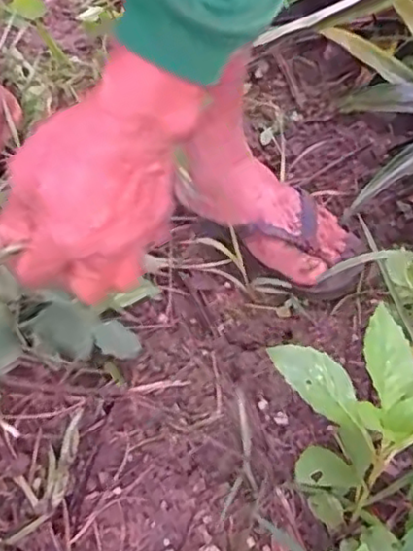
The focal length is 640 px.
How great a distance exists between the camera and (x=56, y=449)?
0.53 metres

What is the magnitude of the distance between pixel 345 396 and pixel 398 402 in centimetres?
3.2

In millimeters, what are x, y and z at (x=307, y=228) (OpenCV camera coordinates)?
(102, -47, 638)

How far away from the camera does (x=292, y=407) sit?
51.9 cm

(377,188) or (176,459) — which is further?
(377,188)

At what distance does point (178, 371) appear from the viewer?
0.56 m

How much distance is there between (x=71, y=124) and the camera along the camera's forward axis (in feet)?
1.11

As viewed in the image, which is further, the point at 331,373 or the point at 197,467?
the point at 197,467

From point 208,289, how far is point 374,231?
8.34 inches

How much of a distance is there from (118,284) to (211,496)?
18.6cm

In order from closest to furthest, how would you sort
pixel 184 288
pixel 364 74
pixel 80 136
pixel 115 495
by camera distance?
pixel 80 136, pixel 115 495, pixel 184 288, pixel 364 74

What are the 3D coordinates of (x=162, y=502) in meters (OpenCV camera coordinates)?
(-0.031, 0.168, 0.482)

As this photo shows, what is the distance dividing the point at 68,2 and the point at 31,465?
878 mm

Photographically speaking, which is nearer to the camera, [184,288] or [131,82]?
[131,82]

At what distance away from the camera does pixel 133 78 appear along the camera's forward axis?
1.065 feet

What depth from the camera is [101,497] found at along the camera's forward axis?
483 millimetres

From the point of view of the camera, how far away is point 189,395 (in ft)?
1.77

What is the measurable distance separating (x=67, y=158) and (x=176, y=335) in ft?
0.97

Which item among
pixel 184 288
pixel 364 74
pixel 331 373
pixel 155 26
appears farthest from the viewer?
pixel 364 74

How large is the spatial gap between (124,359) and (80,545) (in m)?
0.17

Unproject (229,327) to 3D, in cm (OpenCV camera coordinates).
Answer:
(2.3, 4.9, 61.2)

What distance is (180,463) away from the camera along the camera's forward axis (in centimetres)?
50.4

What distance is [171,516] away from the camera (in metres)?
0.48
